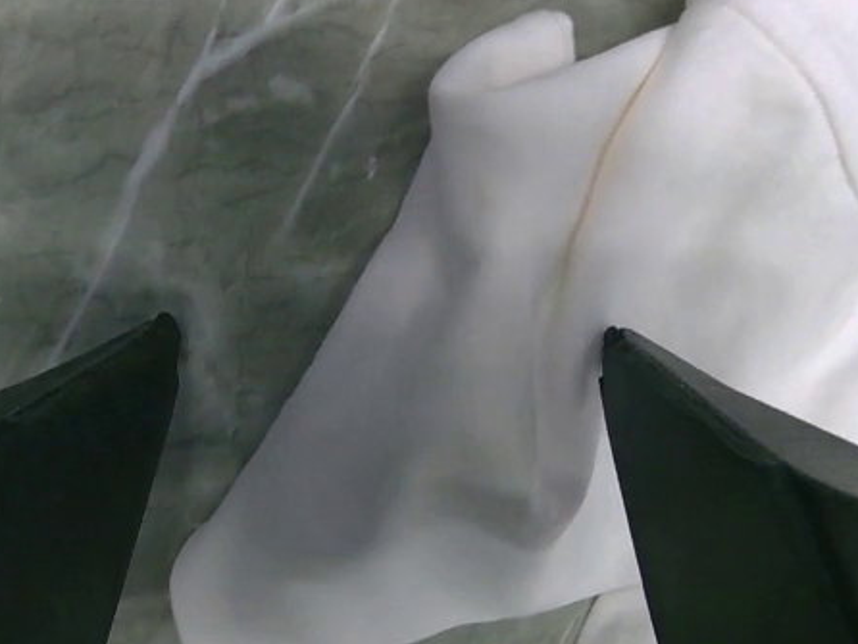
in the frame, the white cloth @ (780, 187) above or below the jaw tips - Above.
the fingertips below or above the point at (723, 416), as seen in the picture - Above.
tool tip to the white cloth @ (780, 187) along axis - 3 centimetres.
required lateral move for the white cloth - Right.
